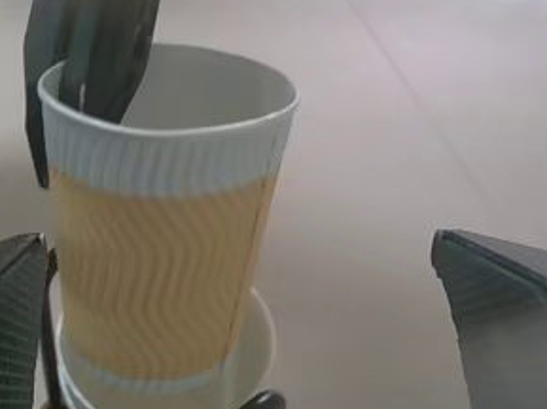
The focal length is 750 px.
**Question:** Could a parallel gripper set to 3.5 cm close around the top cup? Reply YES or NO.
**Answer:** NO

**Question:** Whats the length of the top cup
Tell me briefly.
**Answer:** Probably 10.1 cm.

